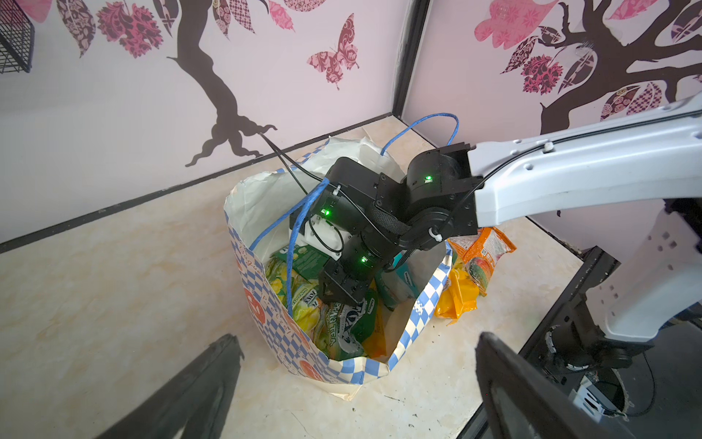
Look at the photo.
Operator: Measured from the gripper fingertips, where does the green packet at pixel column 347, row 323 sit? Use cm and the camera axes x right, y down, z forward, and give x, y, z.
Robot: (-1.0, 10.2, 25.4)
